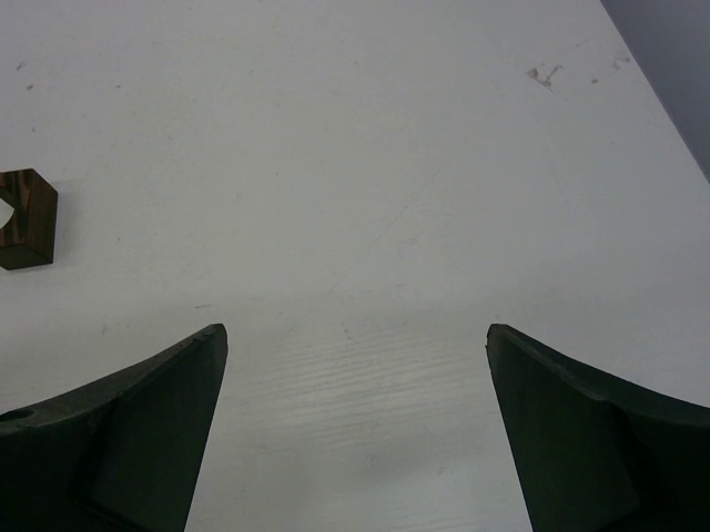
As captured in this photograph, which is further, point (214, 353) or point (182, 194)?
point (182, 194)

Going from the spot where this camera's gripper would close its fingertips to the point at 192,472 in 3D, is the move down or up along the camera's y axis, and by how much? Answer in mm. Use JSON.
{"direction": "down", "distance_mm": 37}

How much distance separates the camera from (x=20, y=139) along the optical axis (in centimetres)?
33.1

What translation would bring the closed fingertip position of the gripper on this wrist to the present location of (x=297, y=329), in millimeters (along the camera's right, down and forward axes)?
(-41, 19, 130)

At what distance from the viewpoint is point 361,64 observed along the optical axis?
0.376m

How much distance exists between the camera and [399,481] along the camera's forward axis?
24.7 cm

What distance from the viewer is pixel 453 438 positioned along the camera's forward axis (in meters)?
0.257

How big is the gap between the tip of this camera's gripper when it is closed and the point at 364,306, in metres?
0.139

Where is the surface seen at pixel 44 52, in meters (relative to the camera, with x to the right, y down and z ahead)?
(-0.272, -0.188, 0.367)

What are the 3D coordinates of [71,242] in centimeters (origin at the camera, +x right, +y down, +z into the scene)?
(-20.2, -2.1, 29.8)

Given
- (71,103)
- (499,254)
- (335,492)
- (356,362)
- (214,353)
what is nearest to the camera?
(214,353)

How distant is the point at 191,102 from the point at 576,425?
36.3 centimetres

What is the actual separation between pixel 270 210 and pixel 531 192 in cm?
19.6

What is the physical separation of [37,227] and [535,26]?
444 mm

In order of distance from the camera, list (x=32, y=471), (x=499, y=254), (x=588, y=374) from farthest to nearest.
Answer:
1. (x=499, y=254)
2. (x=588, y=374)
3. (x=32, y=471)

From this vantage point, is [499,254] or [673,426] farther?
[499,254]

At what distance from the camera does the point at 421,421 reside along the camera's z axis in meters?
0.260

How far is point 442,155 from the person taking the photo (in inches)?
13.40

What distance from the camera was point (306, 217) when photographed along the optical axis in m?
0.313

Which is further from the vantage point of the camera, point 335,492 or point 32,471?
point 335,492

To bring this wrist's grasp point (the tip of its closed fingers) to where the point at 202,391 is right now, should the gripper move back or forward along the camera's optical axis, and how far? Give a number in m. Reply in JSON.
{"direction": "back", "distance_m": 0.024}

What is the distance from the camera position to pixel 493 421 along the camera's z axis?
26.2cm

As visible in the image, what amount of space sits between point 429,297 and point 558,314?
0.087 meters

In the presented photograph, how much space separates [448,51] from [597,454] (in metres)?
0.385

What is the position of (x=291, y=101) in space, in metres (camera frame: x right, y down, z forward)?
(-0.060, -0.141, 0.357)

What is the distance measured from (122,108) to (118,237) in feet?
0.393

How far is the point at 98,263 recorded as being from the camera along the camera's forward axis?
11.51 inches
